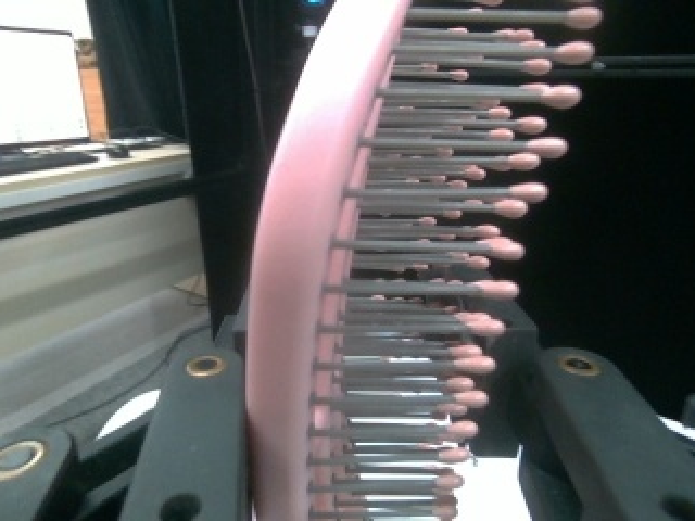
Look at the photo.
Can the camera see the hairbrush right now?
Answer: Yes
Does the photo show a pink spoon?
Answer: No
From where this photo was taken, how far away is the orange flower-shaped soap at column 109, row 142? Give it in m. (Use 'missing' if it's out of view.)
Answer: missing
